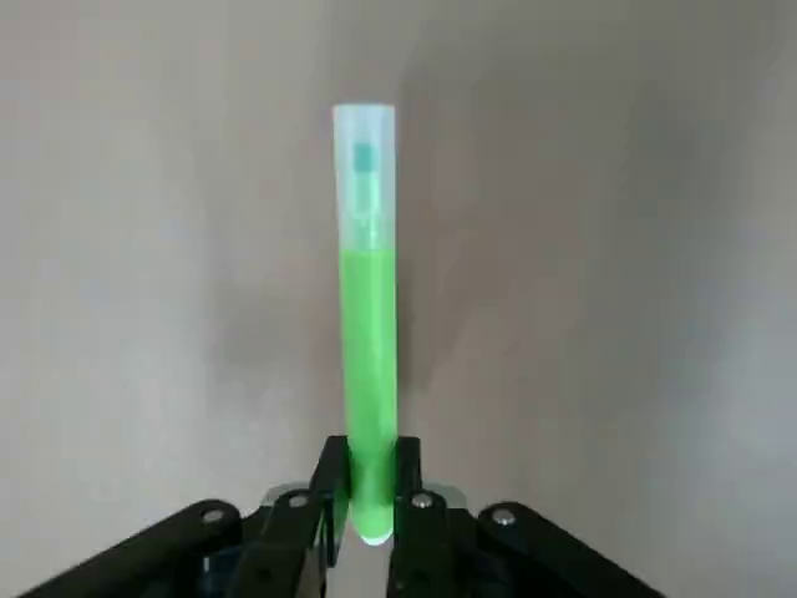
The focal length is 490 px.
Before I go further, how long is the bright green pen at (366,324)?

roughly 12.3 cm

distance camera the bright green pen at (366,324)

roughly 12.7 cm

